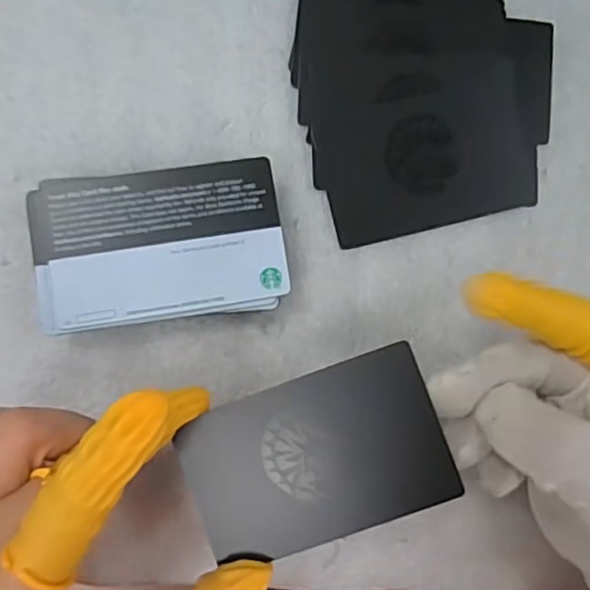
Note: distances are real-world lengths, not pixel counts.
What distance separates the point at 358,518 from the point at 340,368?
0.161 feet

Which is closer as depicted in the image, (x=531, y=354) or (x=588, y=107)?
(x=531, y=354)

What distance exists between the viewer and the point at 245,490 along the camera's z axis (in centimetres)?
21.1

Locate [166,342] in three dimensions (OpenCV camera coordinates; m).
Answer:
(-0.051, 0.019, 0.247)

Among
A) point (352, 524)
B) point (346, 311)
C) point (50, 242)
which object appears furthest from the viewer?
point (346, 311)

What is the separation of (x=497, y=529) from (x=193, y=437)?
0.439ft

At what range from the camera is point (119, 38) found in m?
0.255

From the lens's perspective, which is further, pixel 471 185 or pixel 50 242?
pixel 471 185

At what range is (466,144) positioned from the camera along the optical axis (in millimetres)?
258

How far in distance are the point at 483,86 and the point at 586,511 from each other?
16.8 centimetres

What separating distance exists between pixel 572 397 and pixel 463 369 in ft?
0.139

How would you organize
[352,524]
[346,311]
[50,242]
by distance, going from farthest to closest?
[346,311] > [50,242] > [352,524]

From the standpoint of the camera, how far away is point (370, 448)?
207 mm

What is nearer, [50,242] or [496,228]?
[50,242]

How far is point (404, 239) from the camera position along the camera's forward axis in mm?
262

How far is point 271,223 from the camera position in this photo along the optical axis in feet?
0.782

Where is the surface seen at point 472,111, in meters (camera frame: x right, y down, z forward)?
(0.073, -0.076, 0.258)

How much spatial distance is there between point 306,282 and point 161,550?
4.72 inches

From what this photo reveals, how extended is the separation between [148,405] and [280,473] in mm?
59

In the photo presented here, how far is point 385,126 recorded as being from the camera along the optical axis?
0.257 m

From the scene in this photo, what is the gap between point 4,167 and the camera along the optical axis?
24.7 cm

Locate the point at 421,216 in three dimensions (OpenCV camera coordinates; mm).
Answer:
(52, -32, 259)

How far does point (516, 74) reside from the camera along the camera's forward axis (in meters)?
0.264
